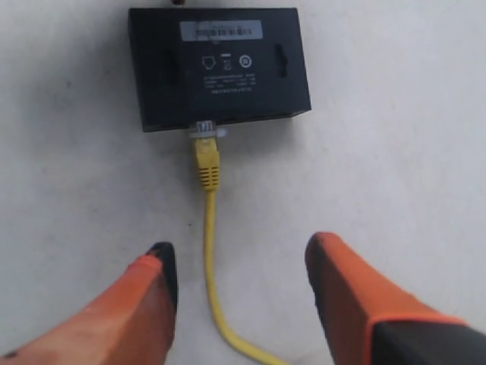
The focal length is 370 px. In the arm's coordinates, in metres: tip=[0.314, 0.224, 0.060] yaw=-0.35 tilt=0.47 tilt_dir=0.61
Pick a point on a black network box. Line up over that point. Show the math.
Black network box: at (225, 66)
Where the gripper would land: (202, 237)
Error right in the picture ~ 0.005 m
Error up in the picture ~ 0.080 m
Picture right, in the arm's axes = (cos(yaw), sin(yaw)) = (cos(-0.35), sin(-0.35)) = (0.939, -0.343)
Picture up, in the arm's axes = (-sin(yaw), cos(yaw)) = (0.343, 0.939)
Move = error right * picture right + error up * picture up = 0.005 * (0.939, -0.343) + 0.080 * (0.343, 0.939) = (0.032, 0.073) m
Target = tip + move = (0.314, 0.224) + (0.032, 0.073) = (0.346, 0.297) m
Distance to move = sqrt(0.032**2 + 0.073**2) = 0.080 m
Lined up before the move (within 0.02 m)? 0.080 >= 0.02, so no
